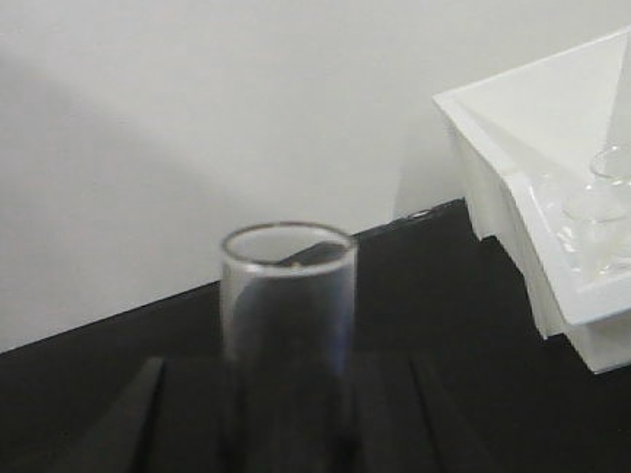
What is the true 3D distance from the spot at pixel (110, 334) to the spot at pixel (332, 133)? Reply in plain English. The direct distance between the spot at pixel (110, 334) and the spot at pixel (332, 133) works out to 26.6 cm.
Give me the depth of the spot at pixel (249, 450). Reply in plain English. The distance between the lens and the spot at pixel (249, 450) is 9.4 cm.
What is the distance between the camera and the spot at pixel (226, 112)? Reply in plain English. The distance from the camera to the spot at pixel (226, 112) is 59.1 cm.
